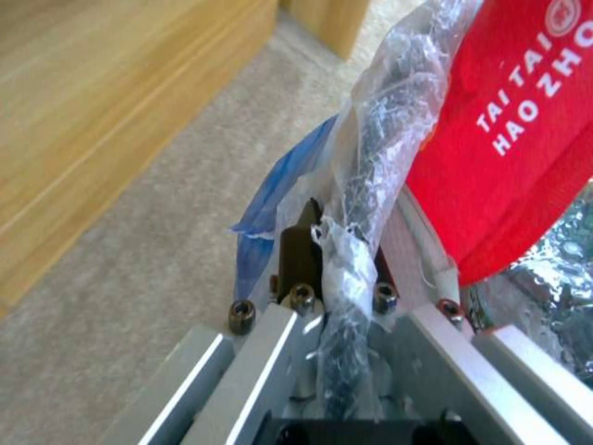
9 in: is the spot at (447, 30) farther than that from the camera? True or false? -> false
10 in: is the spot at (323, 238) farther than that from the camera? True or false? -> false
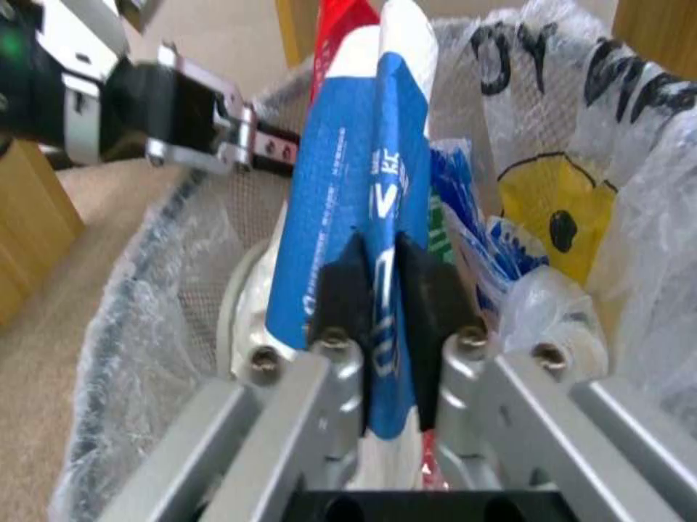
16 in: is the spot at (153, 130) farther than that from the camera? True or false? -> false
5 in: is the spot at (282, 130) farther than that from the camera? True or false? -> true
